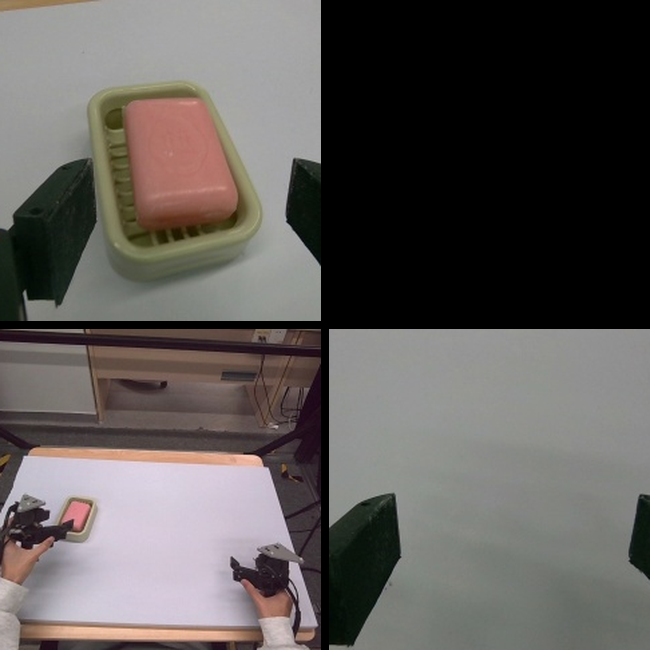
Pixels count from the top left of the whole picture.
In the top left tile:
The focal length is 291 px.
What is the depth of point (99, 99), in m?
0.19
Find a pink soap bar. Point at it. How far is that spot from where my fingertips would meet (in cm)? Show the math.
Where the fingertips would meet: pixel (187, 177), depth ~ 11.2 cm
Pink soap bar: pixel (177, 158), depth ~ 15.2 cm
Forward = object depth - fingertip depth = 15.2 - 11.2 = 4.0 cm
Right of the fingertips ~ -0.1 cm
Down from the fingertips ~ -0.7 cm
Total distance = sqrt(forward**2 + right**2 + down**2) = sqrt(4.0**2 + (-0.1)**2 + (-0.7)**2) = 4.1 cm
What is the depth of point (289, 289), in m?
0.16
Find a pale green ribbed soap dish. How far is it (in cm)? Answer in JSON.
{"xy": [106, 113], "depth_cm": 19.7}
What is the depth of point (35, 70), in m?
0.25
